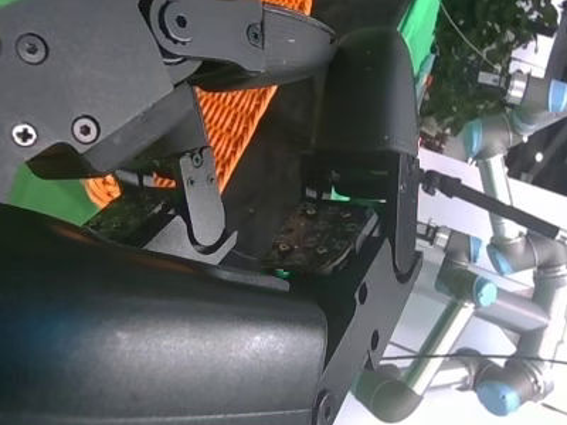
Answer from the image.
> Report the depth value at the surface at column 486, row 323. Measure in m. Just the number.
1.671
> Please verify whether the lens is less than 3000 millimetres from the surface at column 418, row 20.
Yes.
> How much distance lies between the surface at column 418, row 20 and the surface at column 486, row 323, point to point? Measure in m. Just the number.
0.971
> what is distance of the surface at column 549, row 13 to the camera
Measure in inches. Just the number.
152.8
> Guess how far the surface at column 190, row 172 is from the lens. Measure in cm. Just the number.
16.4
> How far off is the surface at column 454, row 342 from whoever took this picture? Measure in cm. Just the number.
135.5
